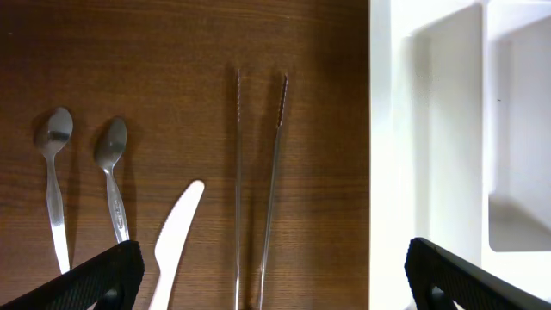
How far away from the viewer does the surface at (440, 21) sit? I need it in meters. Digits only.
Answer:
0.234
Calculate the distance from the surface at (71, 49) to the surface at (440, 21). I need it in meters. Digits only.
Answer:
0.312
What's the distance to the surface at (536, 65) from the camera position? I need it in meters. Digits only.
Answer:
0.243
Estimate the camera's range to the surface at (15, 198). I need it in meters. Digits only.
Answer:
0.227
